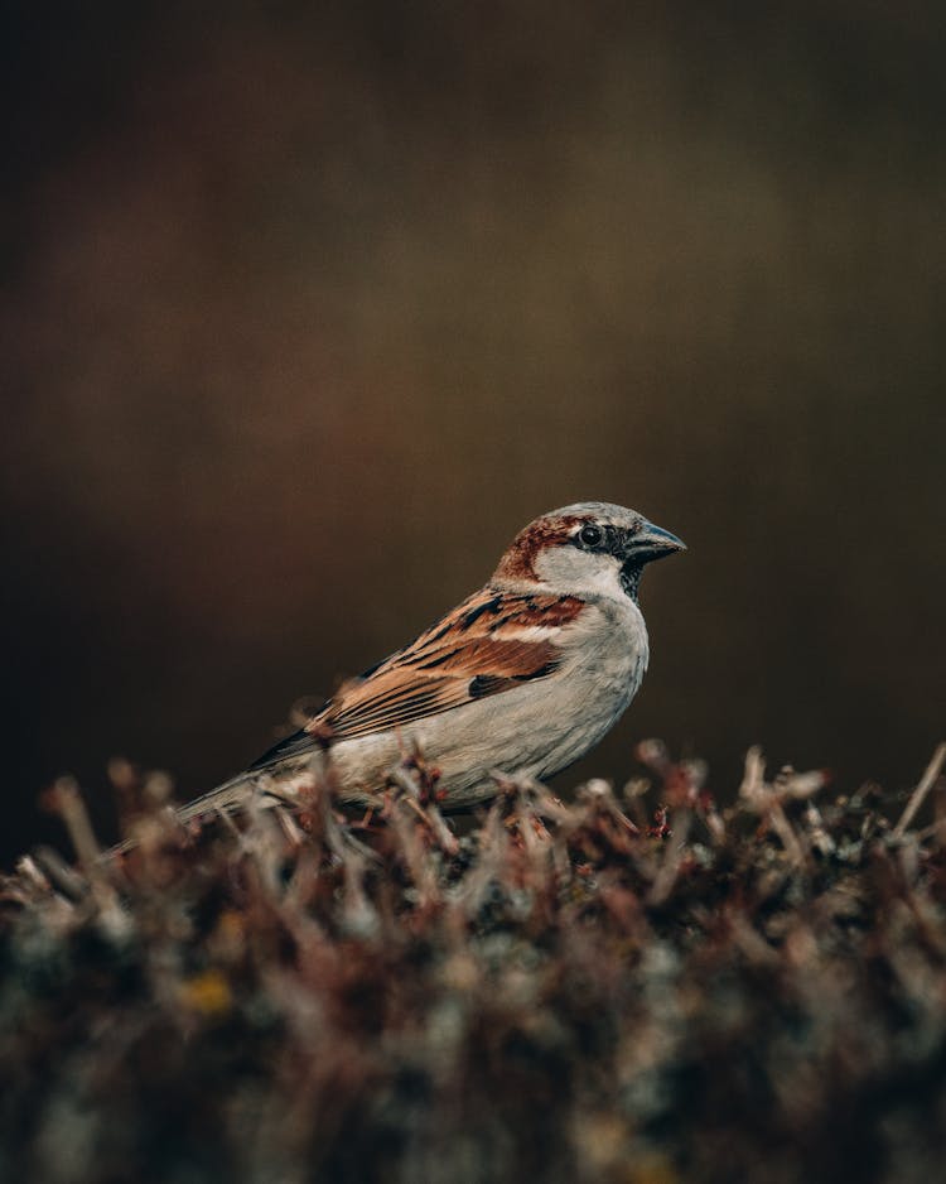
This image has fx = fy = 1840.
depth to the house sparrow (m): 0.42
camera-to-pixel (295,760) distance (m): 0.39
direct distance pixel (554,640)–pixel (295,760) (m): 0.07
